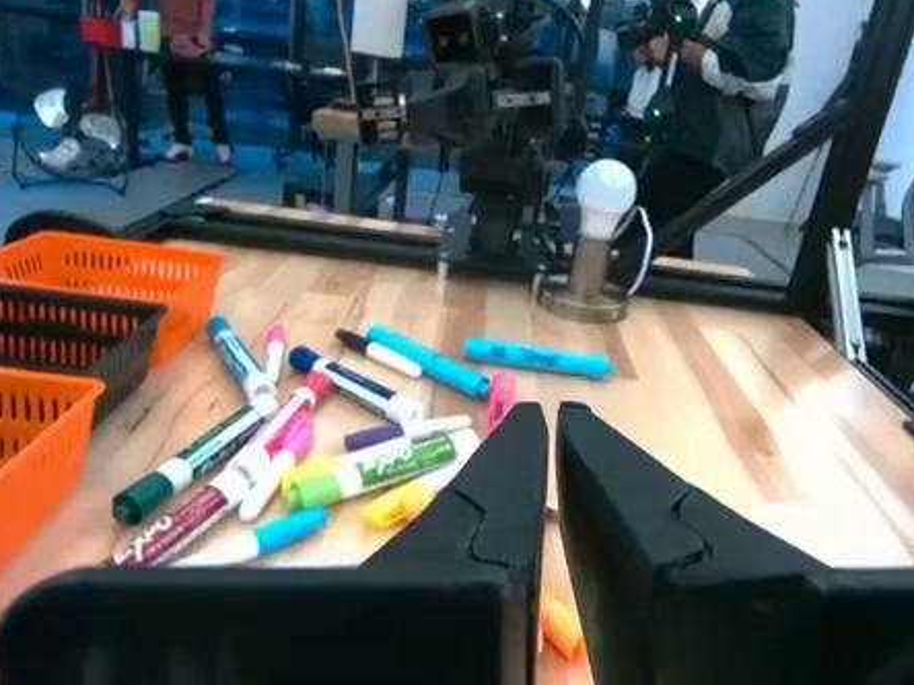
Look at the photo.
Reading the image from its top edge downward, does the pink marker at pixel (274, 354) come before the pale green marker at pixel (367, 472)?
yes
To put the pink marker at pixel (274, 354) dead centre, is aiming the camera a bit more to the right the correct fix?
no
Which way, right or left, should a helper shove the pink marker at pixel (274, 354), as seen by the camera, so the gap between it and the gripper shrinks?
right
